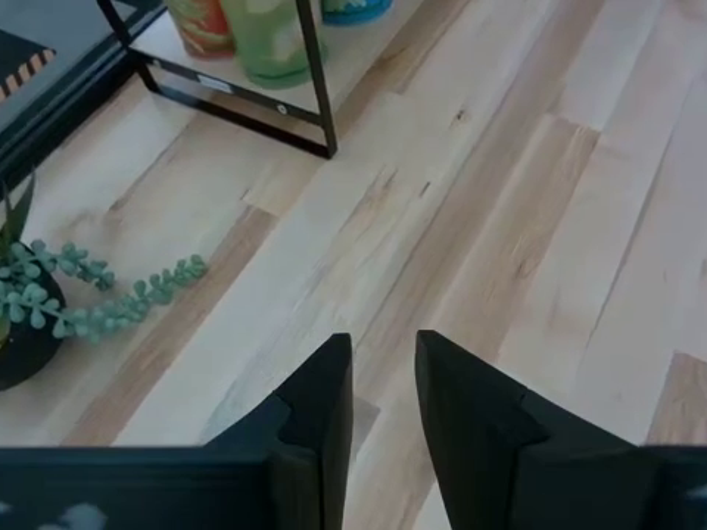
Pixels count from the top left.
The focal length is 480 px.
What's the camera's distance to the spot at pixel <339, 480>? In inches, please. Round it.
I'd estimate 3 inches.
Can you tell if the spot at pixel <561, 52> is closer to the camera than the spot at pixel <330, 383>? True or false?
false
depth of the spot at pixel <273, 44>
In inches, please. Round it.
Around 13 inches.
